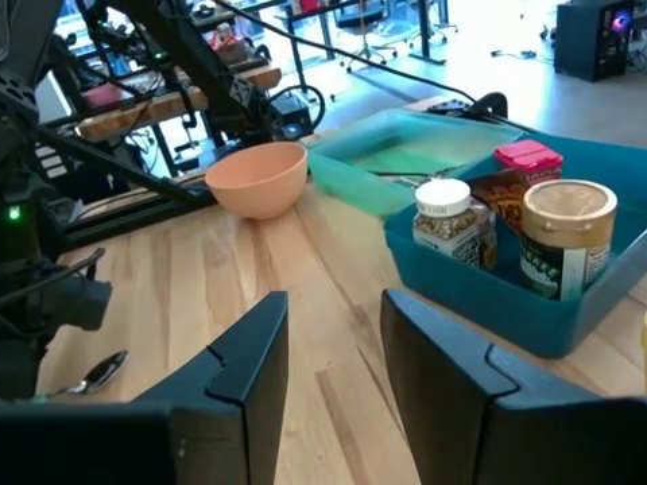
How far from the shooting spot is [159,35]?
0.516 metres

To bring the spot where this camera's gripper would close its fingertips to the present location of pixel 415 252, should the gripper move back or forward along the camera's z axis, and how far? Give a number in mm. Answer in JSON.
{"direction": "forward", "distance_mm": 292}

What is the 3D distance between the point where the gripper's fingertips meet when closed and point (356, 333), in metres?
0.309

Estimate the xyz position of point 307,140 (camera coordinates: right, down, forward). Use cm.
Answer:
(-3.2, -20.3, 87.7)

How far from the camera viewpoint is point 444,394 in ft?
0.236

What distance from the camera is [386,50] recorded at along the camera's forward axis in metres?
4.738

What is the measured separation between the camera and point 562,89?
10.648 feet

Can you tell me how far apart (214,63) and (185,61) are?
0.139 feet

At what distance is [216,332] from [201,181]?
37.6cm

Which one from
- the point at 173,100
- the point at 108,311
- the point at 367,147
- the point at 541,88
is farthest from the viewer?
the point at 541,88

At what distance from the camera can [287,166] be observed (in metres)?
0.672

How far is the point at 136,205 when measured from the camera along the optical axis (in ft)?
2.422

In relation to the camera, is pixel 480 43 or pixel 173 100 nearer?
pixel 173 100

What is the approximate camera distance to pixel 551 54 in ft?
12.357

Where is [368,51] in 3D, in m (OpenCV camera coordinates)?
(0.471, -2.002, 4.616)

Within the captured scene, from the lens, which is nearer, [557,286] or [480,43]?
[557,286]

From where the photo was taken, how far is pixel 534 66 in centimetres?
381.3

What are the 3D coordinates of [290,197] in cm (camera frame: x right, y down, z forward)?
(-4.6, -6.2, 60.2)

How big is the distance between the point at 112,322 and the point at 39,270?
149mm

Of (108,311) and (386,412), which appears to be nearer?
(386,412)

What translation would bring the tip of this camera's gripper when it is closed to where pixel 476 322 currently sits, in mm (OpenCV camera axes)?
(128, 52, 280)

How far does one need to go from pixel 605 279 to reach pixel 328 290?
248 millimetres

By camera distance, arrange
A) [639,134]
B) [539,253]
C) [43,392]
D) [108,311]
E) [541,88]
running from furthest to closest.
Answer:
[541,88] → [639,134] → [108,311] → [43,392] → [539,253]

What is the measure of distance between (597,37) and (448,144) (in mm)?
3222

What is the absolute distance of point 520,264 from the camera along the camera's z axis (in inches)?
14.05

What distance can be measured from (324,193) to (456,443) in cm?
60.7

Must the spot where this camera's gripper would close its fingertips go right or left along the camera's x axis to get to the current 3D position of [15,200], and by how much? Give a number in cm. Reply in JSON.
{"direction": "left", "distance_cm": 24.8}
